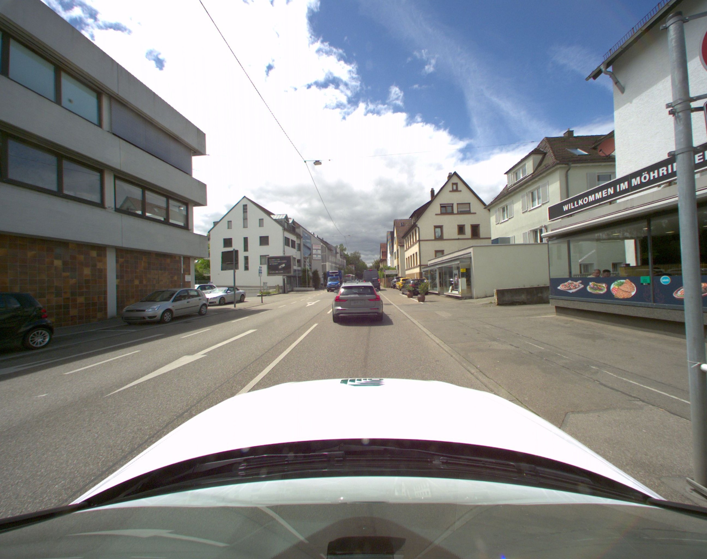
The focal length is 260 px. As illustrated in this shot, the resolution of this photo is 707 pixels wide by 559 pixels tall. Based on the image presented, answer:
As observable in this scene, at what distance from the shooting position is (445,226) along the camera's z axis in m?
30.8

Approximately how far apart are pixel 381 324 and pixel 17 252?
43.4ft

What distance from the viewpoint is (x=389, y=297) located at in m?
21.4

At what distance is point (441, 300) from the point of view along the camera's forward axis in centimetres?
1638

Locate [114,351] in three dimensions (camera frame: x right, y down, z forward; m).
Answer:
(-5.90, 1.76, 6.40)

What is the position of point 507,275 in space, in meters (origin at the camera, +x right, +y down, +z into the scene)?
(8.65, -0.13, 15.38)

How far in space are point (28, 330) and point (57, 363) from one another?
2357 millimetres

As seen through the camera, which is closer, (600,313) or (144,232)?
(600,313)

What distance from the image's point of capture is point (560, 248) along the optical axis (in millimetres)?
15333

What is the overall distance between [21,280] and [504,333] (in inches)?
634

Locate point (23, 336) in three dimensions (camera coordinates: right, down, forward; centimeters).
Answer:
(-855, 147, 676)

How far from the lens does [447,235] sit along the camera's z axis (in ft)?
101

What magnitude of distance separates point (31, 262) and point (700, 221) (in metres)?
21.0

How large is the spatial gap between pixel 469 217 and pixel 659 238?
73.4ft

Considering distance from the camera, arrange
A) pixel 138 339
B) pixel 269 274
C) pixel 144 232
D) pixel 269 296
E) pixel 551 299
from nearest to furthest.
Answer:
1. pixel 138 339
2. pixel 551 299
3. pixel 144 232
4. pixel 269 296
5. pixel 269 274

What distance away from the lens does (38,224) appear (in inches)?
377

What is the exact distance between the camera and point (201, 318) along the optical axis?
13003 millimetres

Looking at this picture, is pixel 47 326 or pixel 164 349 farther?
pixel 47 326

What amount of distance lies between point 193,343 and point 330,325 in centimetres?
401

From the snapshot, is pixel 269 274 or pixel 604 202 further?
pixel 269 274

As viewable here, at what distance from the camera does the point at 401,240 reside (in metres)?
47.2

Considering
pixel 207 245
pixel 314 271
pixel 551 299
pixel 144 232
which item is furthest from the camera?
pixel 314 271

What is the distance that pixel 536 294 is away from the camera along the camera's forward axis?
41.2 ft
